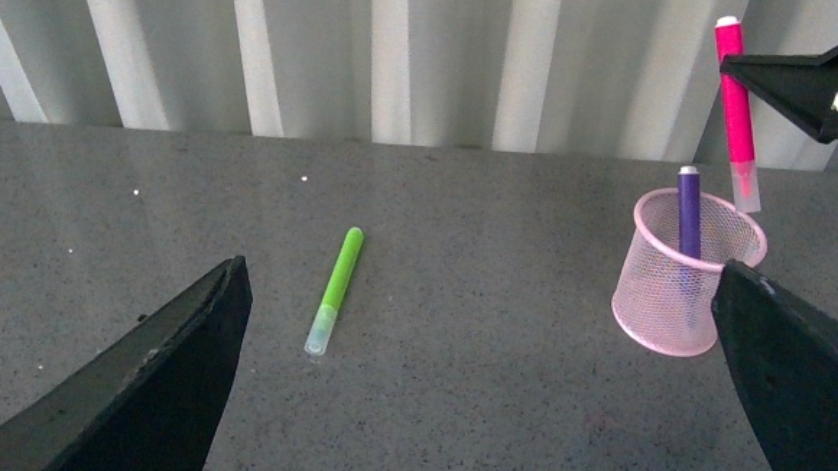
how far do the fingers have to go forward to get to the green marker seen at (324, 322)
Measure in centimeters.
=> 24.1
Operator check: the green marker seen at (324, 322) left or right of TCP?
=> left
